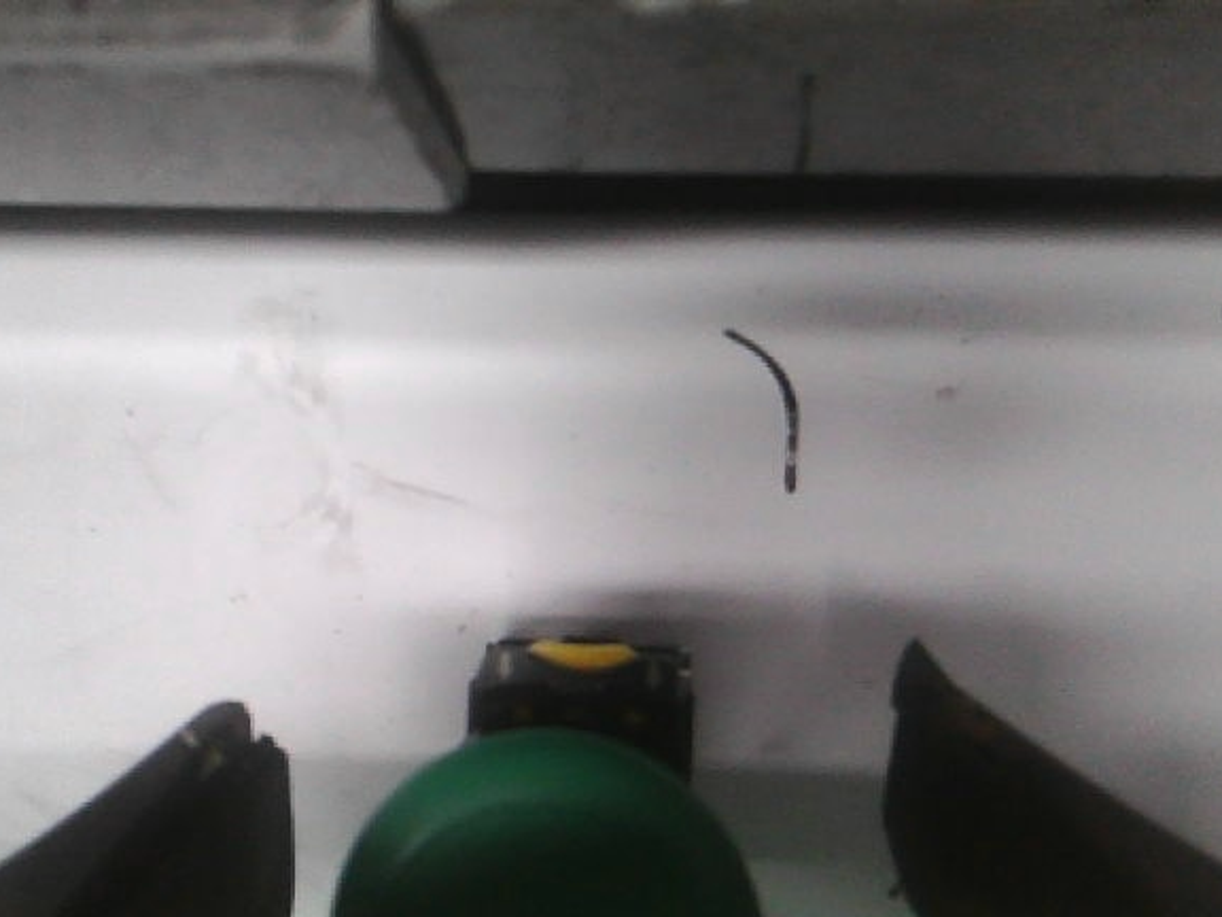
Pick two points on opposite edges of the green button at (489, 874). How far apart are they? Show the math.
Physical span: about 3.6 cm
Opposite edges: (342, 874), (747, 874)
Span in the image = 747 - 342 = 405 px
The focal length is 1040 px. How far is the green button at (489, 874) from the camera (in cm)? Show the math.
Depth = focal length * physical span / span in the image = 1040 * 3.6 / 405 = 9.2 cm
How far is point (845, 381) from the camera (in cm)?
16.5
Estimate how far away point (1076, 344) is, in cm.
16.2
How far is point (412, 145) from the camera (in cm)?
9.2
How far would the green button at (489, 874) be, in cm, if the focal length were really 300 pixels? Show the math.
Depth = focal length * physical span / span in the image = 300 * 3.6 / 405 = 2.7 cm
